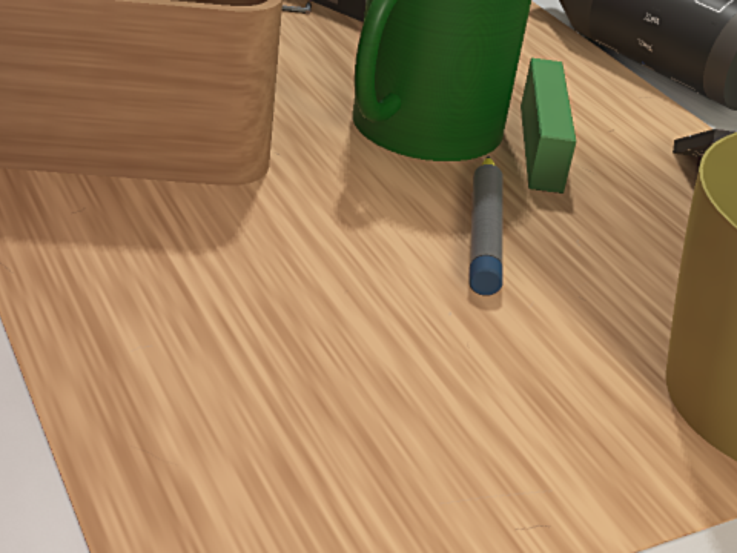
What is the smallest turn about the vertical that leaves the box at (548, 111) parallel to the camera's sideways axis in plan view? 86°
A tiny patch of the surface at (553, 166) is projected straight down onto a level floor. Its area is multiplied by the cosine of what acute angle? 90°
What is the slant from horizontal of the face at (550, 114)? 0°
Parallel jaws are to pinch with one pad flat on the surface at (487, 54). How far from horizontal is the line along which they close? 0°
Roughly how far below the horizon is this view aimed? 35°
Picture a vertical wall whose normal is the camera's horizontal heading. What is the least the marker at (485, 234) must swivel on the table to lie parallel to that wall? 85°
